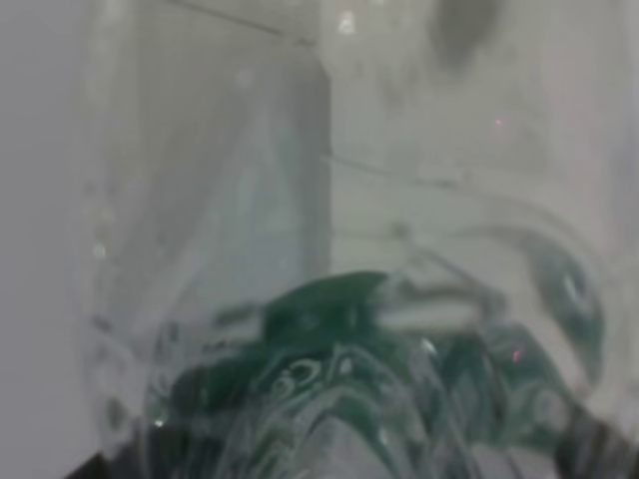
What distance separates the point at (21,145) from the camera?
Approx. 356 mm
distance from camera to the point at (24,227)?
Approx. 358 mm
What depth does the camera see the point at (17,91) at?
Approx. 355 mm
